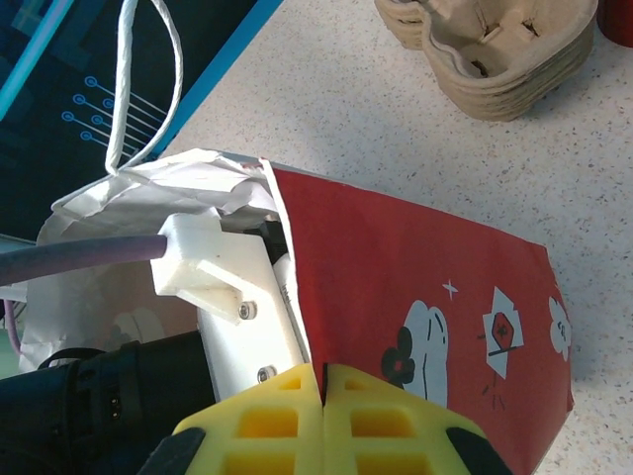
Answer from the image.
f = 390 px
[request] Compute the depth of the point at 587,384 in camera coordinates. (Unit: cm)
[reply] The point at 587,384 appears at a camera distance of 27.2 cm.
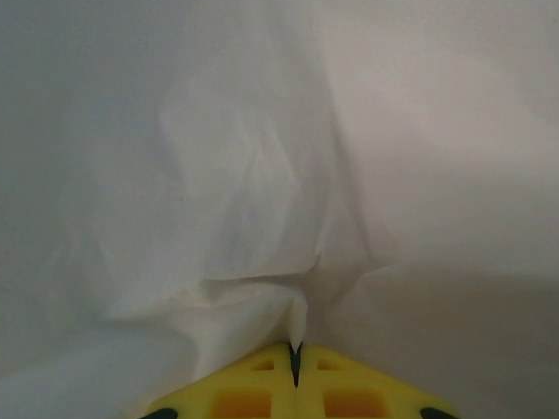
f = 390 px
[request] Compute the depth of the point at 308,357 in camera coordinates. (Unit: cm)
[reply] The point at 308,357 appears at a camera distance of 8.1 cm.
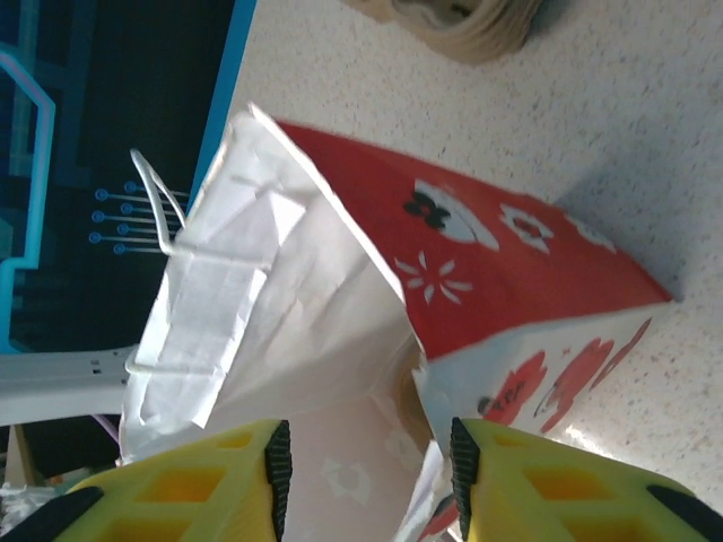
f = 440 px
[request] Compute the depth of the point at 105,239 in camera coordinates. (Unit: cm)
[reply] The point at 105,239 appears at a camera distance of 71.3 cm.
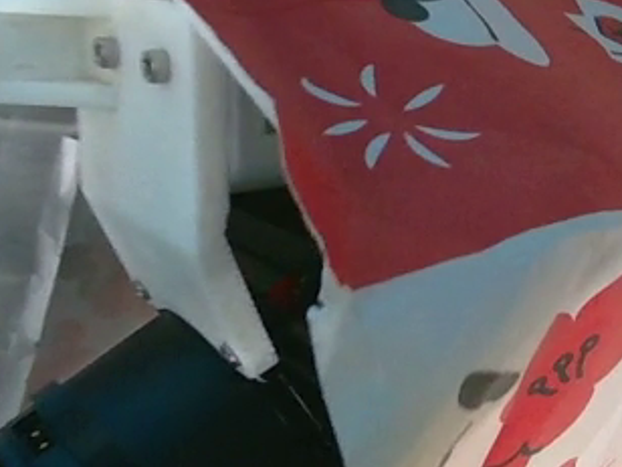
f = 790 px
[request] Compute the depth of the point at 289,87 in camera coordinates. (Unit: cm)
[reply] The point at 289,87 appears at a camera distance of 10.0 cm.
